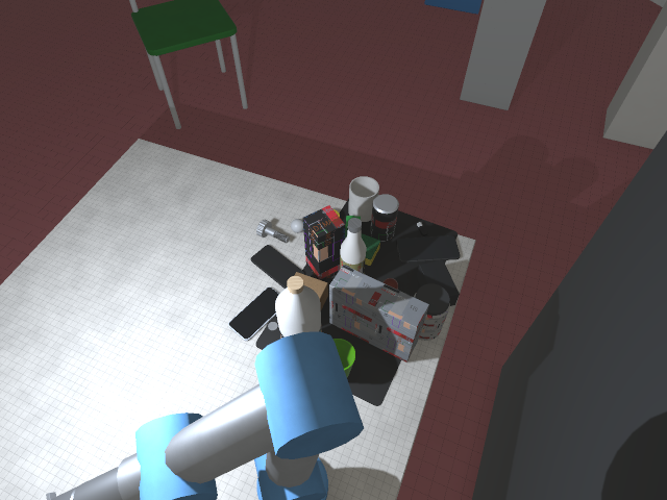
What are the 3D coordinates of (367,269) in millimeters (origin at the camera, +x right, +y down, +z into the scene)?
(88, 50, 1283)

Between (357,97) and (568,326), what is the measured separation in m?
1.956

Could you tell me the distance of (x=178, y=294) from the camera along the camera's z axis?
1238 mm

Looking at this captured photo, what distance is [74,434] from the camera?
1031 mm

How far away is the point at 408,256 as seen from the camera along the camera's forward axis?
129.6cm

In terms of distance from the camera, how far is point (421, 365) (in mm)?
1129

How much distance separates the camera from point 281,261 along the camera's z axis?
1286mm

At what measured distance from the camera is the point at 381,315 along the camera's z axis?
102.8 centimetres

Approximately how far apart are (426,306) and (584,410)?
1.077ft

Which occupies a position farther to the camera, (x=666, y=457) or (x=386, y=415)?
(x=386, y=415)

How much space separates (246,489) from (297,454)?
474 millimetres

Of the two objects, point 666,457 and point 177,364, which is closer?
point 666,457

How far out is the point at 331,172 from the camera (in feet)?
7.916

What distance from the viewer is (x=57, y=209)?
2.272 m

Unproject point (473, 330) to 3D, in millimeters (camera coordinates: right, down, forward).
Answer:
(537, 309, 1909)

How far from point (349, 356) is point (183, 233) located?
23.41 inches

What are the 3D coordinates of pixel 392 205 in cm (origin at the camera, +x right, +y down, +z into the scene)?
(14.9, -11.2, 125.0)

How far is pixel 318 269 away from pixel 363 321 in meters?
0.193

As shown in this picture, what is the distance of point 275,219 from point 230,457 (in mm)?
840

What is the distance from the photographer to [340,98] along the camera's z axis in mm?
2754
